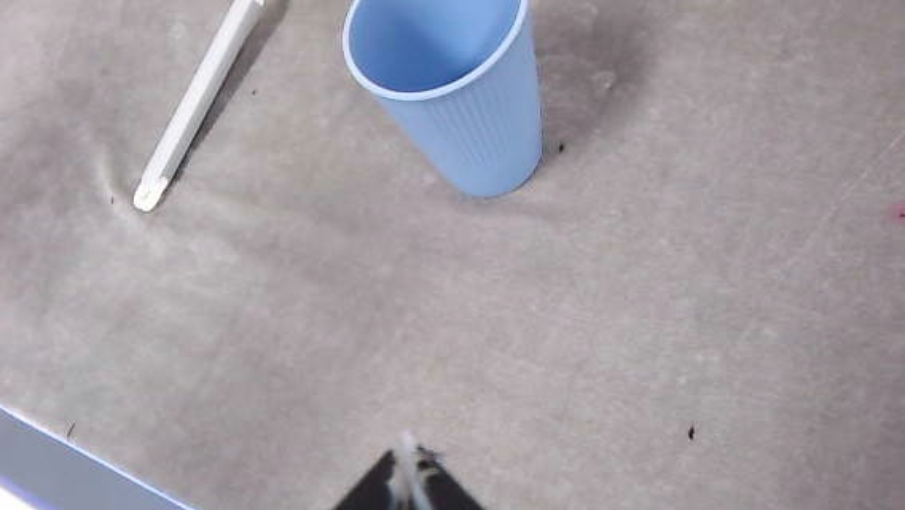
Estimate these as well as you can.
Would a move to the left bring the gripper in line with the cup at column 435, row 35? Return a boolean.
False
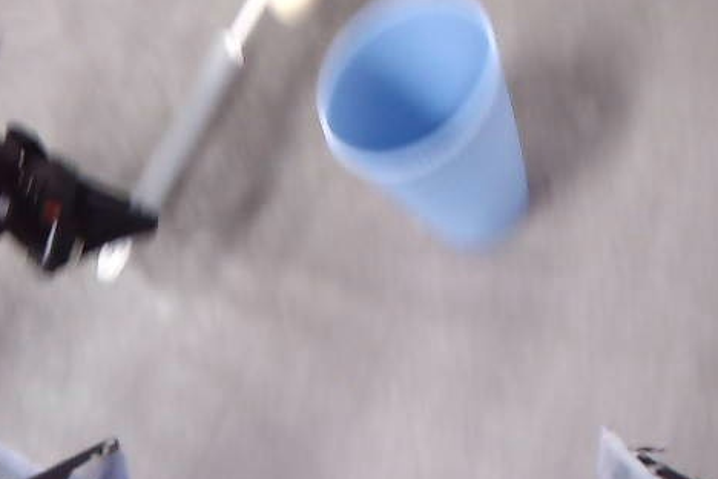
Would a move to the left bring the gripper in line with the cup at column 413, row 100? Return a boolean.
False
